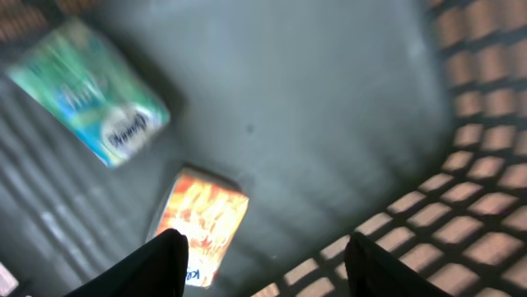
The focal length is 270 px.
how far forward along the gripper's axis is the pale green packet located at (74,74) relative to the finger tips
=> approx. 8.3 centimetres
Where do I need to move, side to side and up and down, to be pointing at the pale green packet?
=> 10.7 centimetres left, 4.4 centimetres up
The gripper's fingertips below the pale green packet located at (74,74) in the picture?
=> yes
